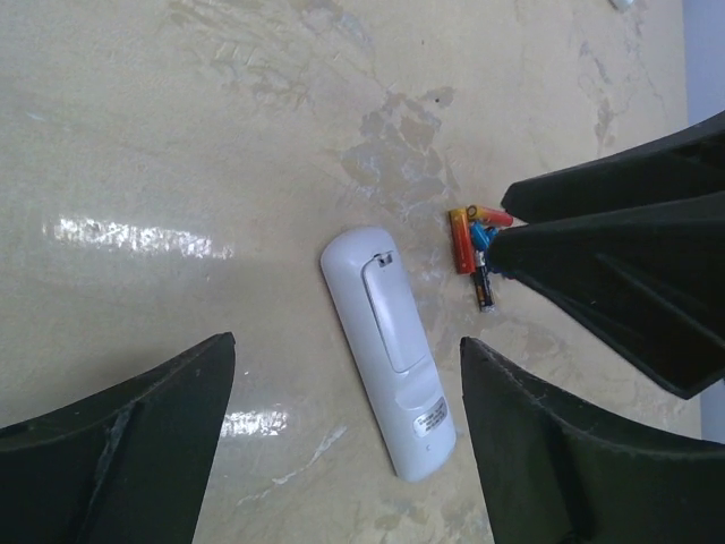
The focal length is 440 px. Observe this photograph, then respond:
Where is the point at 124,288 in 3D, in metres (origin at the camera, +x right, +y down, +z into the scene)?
(-0.095, 0.005, 0.170)

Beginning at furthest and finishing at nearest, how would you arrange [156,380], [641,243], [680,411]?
[680,411] → [641,243] → [156,380]

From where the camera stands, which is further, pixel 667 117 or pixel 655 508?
pixel 667 117

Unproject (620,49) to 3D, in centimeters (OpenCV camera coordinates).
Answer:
(28.5, -25.7, 49.6)

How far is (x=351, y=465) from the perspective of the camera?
23.3 centimetres

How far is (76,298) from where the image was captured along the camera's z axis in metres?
0.16

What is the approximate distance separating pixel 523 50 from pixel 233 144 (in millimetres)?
282

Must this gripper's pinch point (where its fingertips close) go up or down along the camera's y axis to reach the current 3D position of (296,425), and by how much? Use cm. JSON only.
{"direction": "down", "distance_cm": 4.8}

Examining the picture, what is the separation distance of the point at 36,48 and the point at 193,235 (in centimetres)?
8.4

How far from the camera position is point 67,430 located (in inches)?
2.88

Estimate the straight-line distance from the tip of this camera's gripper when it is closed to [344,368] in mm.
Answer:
89

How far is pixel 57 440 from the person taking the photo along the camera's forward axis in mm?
67

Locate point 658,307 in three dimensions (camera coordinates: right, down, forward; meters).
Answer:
(0.095, 0.011, 0.144)

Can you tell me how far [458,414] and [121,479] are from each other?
0.24 meters

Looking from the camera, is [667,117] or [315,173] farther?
[667,117]

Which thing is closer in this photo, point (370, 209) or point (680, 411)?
point (370, 209)

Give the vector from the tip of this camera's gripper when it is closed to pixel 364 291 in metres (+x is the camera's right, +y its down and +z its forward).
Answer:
(0.005, -0.016, 0.072)

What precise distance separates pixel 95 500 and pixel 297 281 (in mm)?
149

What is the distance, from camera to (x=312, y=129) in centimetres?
22.8

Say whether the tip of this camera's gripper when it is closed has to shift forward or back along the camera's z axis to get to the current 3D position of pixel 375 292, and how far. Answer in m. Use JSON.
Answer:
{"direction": "forward", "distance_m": 0.074}

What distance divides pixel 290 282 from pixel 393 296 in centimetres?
5.3

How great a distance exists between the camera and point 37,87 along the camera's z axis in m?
0.16

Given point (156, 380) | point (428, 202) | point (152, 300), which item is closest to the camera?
point (156, 380)

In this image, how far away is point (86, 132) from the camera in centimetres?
16.4

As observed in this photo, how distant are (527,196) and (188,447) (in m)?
0.15

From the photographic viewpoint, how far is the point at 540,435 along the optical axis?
0.08 m

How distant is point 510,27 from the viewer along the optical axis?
0.35m
